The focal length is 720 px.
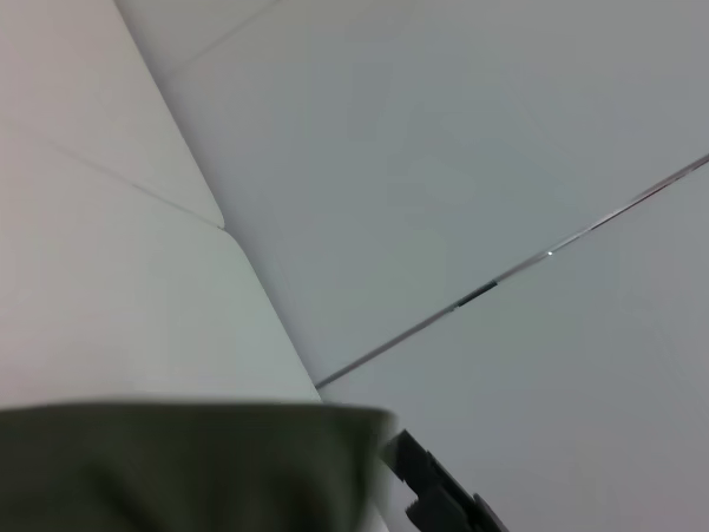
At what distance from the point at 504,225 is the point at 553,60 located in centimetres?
16.0

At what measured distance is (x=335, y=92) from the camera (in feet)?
2.398

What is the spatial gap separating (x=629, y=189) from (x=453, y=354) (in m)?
0.213

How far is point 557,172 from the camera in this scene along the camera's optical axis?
662 mm

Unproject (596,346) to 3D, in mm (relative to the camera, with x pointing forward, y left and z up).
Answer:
(633, -210, -70)

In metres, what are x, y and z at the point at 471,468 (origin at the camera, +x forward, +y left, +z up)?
(0.646, -0.104, -0.182)

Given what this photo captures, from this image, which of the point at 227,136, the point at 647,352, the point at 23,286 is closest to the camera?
the point at 23,286

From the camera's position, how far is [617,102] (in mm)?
657

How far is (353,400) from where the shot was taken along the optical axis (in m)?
0.681

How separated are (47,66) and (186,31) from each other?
283mm

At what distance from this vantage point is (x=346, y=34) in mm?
736

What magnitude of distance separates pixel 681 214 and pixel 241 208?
1.354 feet

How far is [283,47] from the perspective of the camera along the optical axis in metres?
0.753

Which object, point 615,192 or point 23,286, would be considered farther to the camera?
point 615,192

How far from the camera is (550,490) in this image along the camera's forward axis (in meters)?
0.628

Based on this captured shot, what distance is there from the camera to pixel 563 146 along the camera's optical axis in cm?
66.4

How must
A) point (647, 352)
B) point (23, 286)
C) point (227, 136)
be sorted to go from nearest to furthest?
1. point (23, 286)
2. point (647, 352)
3. point (227, 136)

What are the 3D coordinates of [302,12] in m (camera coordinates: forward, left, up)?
(0.752, 0.054, 0.263)

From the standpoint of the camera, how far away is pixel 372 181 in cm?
70.7

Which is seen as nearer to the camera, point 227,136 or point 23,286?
point 23,286

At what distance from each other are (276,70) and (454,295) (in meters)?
0.301

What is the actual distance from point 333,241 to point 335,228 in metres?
0.013

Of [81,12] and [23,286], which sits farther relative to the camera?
[81,12]
